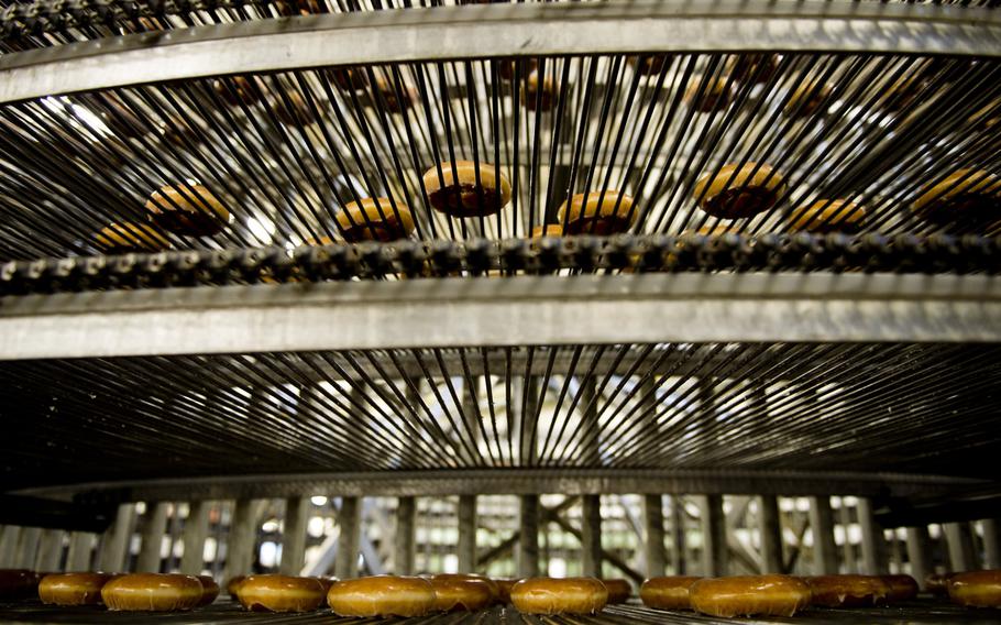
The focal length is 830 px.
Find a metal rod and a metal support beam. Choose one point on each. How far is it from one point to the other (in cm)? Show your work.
Metal rod: pixel (653, 535), depth ≈ 144.0 cm
Metal support beam: pixel (242, 537), depth ≈ 149.4 cm
Offset in the image plane ≈ 73.1 cm
Depth offset = 149.4 − 144.0 = 5.4 cm
Total distance = √(offset in the image plane² + depth offset²) = √(73.1² + 5.4²) = 73.3 cm
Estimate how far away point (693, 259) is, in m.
0.698
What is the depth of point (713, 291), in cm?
71.1
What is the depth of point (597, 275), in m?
0.728
